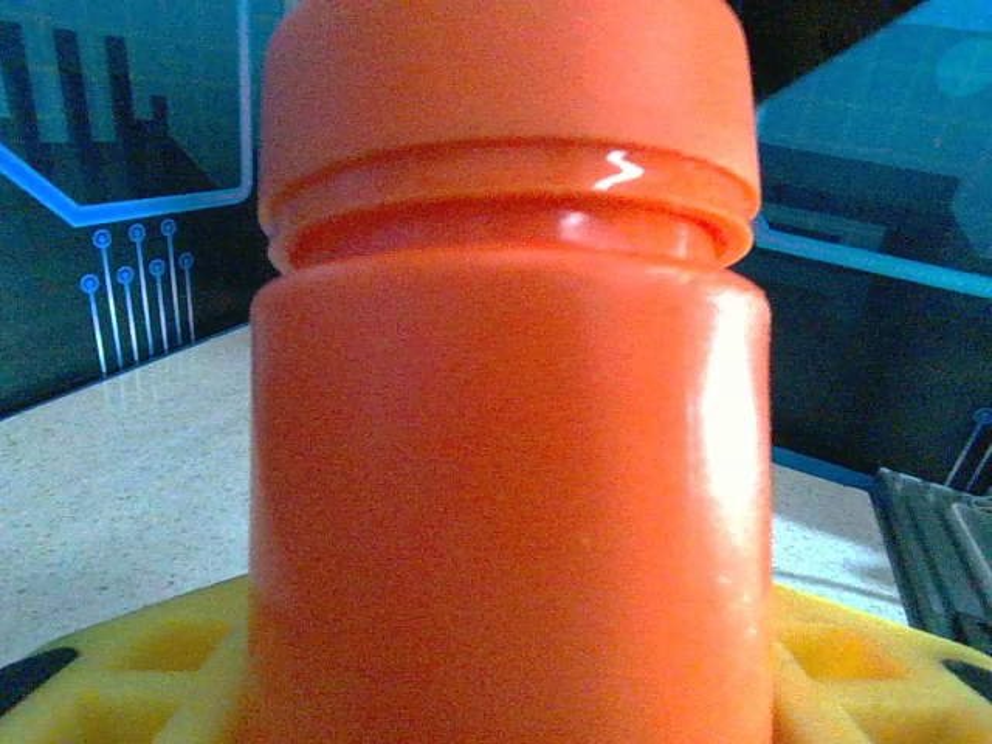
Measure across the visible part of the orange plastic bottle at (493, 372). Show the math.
Real size: about 4.8 cm
Edges: (254, 372), (766, 372)
Apparent size = 766 - 254 = 512 px
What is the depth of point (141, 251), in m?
0.597
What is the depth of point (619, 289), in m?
0.048
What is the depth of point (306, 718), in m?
0.052
